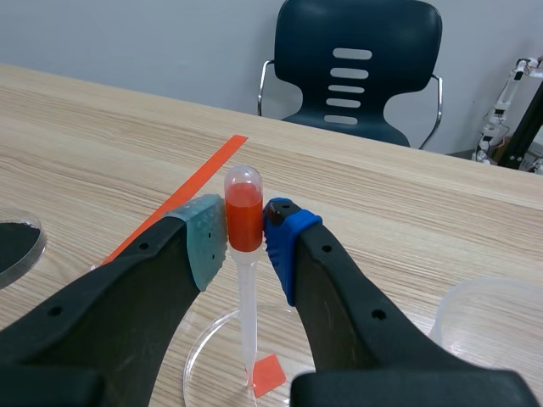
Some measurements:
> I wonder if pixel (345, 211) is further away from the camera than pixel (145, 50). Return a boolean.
False
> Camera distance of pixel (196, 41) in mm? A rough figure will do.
946
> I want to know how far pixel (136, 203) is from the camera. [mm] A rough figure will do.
320
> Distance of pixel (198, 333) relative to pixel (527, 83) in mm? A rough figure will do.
1672
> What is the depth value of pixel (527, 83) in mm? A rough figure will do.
1352
